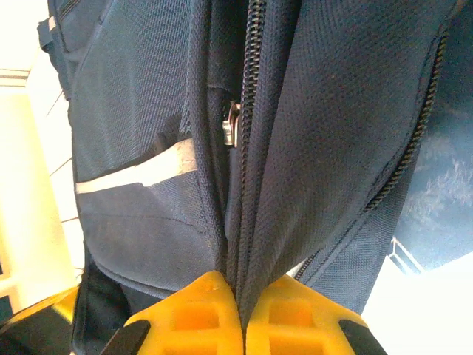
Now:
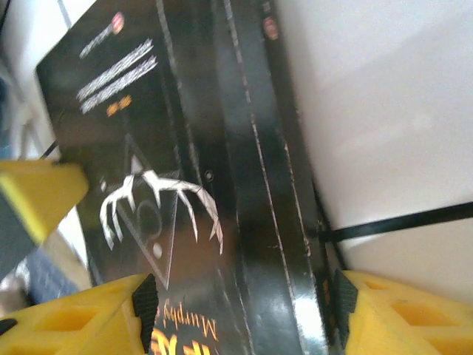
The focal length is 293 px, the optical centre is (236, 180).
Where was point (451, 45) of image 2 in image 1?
out of view
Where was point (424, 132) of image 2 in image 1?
out of view
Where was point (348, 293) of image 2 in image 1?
on the gripper
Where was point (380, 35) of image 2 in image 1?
out of view
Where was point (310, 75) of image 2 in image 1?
out of view
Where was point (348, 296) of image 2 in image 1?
on the gripper
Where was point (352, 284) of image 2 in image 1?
on the gripper
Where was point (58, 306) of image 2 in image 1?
on the gripper
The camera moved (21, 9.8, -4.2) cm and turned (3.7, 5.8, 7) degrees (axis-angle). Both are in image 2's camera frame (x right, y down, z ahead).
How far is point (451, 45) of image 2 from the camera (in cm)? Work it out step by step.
Same point in image 1: out of view, so can't triangulate
Depth by eye ≈ 6.7 cm
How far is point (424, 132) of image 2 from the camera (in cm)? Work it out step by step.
Same point in image 1: out of view, so can't triangulate
Depth by eye ≈ 7.3 cm
